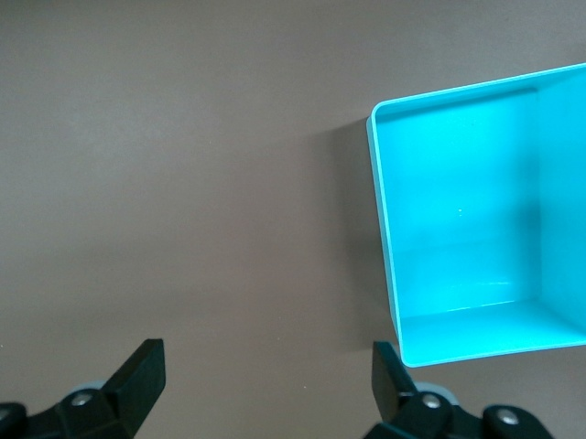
Query: Work out how far point (104, 38) is from the camera's viewpoint. Measure in centimetres. Reply in plain English.
Result: About 45.8 cm from the camera.
Query: Point (458, 139) — depth? Measure in centimetres. Reply in plain English.
Result: It's roughly 46.9 cm from the lens.
Query: What distance is there between point (560, 310) and point (87, 70)? Measure in centimetres. Reply in plain English.
Result: Roughly 70.6 cm.
Query: How far back from the lens is point (560, 310)? Measure in centimetres. Reply in plain English.
Result: Depth: 46.6 cm.
